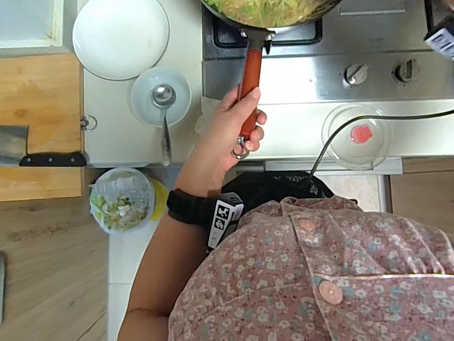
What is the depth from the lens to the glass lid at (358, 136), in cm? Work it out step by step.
Edges: (321, 136), (391, 136)
Actual size across the view ≈ 13.8 cm
Size in the image = 391 − 321 = 70 px
Focal length ≈ 290 px
Distance = focal length × actual size ÷ size in the image = 290 × 13.8 ÷ 70 = 57.2 cm
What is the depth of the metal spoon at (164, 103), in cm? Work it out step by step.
Edges: (157, 86), (170, 163)
Actual size across the view ≈ 14.9 cm
Size in the image = √((170 − 157)² + (163 − 86)²) = 78 px
Distance = focal length × actual size ÷ size in the image = 290 × 14.9 ÷ 78 = 55.4 cm
